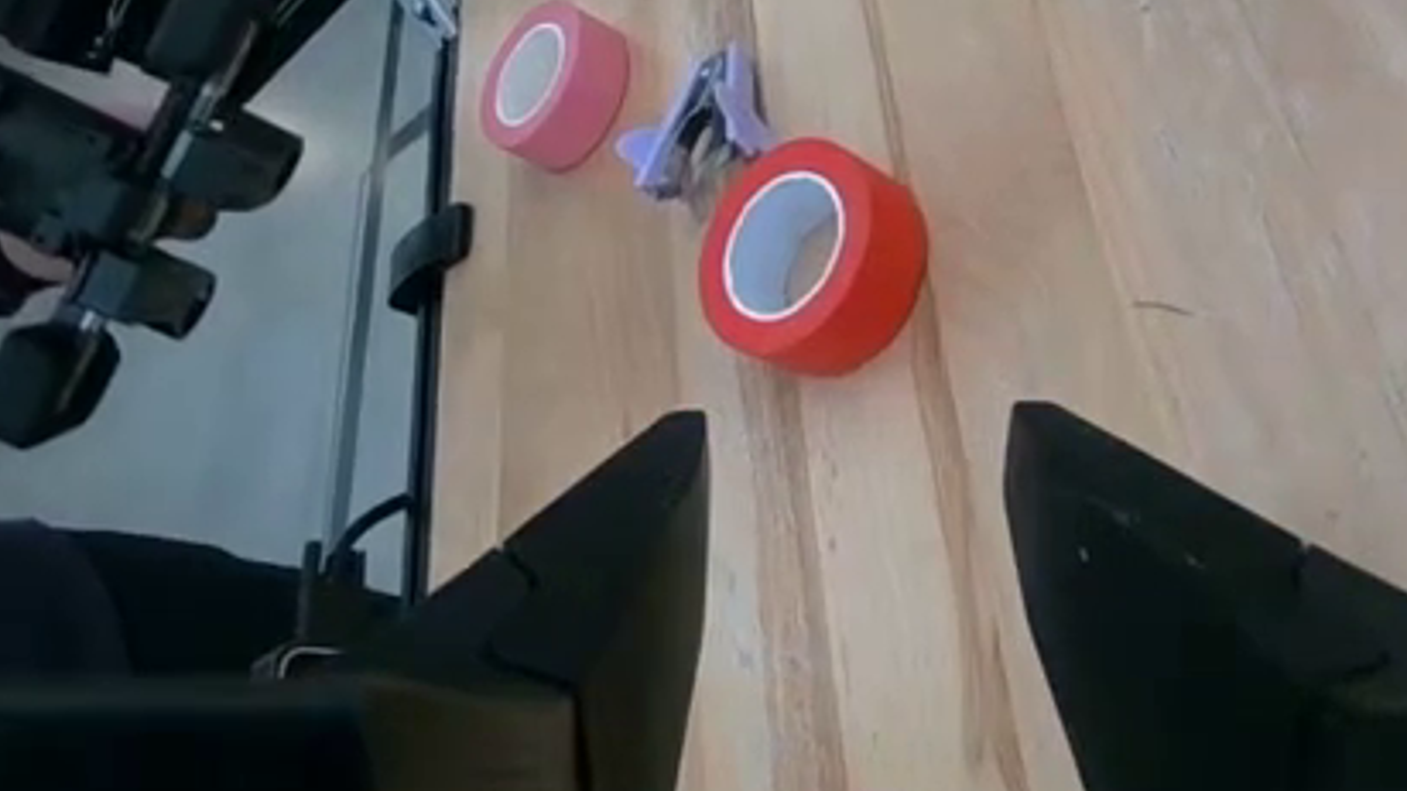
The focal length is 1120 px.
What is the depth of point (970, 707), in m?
0.243
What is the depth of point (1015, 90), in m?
0.290
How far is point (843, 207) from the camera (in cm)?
28.5
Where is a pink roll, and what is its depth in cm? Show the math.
Location: (556, 80)
Opposite edges: (521, 155), (591, 14)
Size in pixels = √((591 − 521)² + (155 − 14)²) = 157 px
True size ≈ 5.9 cm
Distance from the camera = focal length × true size / size in pixels = 1120 × 5.9 / 157 = 42.1 cm
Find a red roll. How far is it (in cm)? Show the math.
Location: (816, 323)
Opposite edges: (773, 364), (853, 157)
Size in pixels = √((853 − 773)² + (364 − 157)²) = 222 px
True size ≈ 5.7 cm
Distance from the camera = focal length × true size / size in pixels = 1120 × 5.7 / 222 = 28.8 cm
